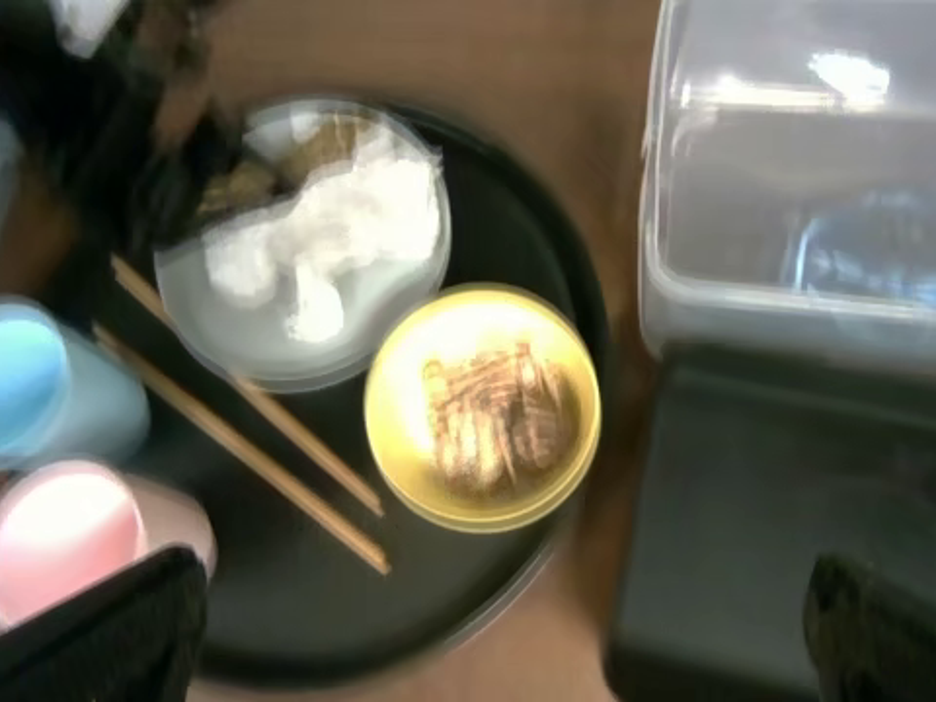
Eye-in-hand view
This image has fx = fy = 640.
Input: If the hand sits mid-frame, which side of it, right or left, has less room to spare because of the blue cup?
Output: Left.
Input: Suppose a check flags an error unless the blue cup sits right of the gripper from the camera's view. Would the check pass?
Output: No.
